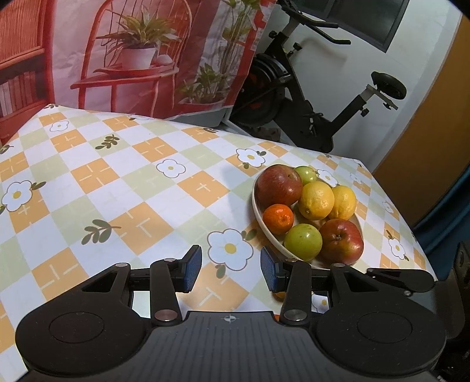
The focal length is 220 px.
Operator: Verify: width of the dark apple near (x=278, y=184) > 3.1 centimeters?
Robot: Yes.
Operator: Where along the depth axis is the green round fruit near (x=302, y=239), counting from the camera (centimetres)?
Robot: 24.0 centimeters.
